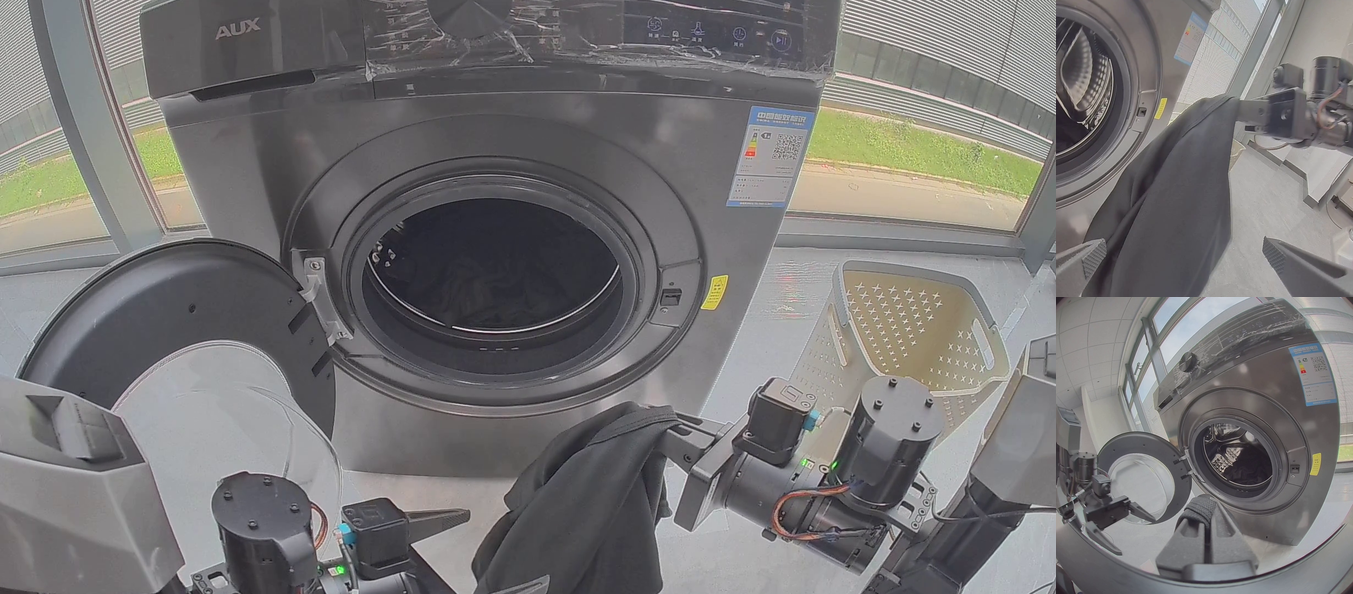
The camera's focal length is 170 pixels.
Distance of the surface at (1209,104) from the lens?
I'd say 17.7cm.
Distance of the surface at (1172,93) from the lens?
I'd say 40.0cm.
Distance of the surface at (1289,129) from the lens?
I'd say 16.0cm.
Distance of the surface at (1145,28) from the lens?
I'd say 25.1cm.
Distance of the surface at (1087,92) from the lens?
I'd say 49.1cm.
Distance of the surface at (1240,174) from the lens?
I'd say 150.7cm.
